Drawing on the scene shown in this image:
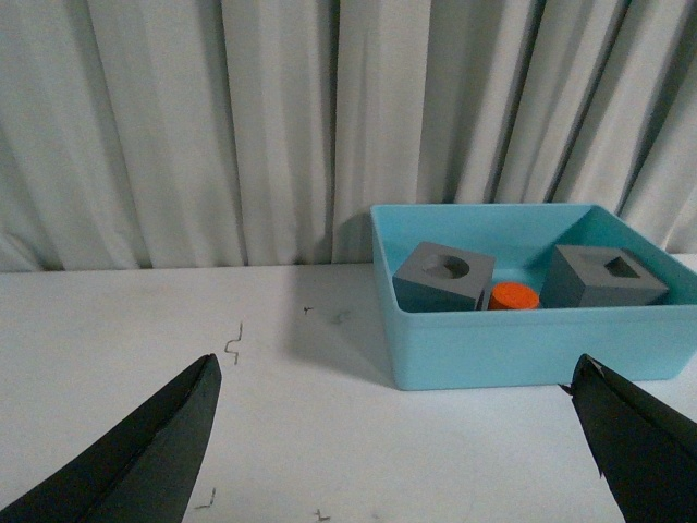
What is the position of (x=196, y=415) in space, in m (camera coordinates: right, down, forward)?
(-0.030, 0.030, 0.087)

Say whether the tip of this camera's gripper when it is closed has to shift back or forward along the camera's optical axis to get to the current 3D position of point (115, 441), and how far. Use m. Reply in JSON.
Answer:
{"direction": "back", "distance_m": 0.031}

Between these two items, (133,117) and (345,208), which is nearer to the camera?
(133,117)

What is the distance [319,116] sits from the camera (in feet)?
1.695

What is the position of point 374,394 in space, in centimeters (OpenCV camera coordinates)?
(2.6, 12.6, 43.2)

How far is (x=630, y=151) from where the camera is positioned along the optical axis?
22.95 inches

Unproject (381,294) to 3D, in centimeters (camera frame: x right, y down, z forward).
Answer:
(3.9, 3.1, 51.2)

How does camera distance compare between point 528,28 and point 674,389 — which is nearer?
point 674,389

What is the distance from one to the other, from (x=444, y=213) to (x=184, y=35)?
0.370 meters

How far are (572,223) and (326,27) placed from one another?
412mm

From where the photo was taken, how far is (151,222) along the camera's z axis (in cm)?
58.1

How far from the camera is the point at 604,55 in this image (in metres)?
0.510

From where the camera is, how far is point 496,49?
0.486 meters

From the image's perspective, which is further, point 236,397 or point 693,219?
point 693,219

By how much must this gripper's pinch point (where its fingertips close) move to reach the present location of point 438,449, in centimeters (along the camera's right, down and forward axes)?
(7.0, 13.8, 27.8)

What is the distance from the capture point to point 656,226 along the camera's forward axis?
2.126 ft

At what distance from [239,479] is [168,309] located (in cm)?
26.8

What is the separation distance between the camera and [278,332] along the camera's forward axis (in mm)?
512

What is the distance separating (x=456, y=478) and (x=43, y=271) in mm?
617

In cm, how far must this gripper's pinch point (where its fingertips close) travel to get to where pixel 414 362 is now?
31.4

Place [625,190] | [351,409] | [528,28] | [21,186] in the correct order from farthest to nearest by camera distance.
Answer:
[625,190] → [21,186] → [528,28] → [351,409]

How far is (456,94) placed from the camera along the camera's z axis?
526 millimetres

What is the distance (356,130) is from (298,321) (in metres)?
0.240

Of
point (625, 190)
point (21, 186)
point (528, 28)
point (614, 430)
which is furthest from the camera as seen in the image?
point (625, 190)

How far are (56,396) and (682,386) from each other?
63.6 cm

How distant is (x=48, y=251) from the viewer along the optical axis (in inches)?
24.03

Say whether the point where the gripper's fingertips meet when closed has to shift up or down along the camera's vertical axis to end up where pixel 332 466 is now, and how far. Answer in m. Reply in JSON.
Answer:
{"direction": "down", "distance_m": 0.146}
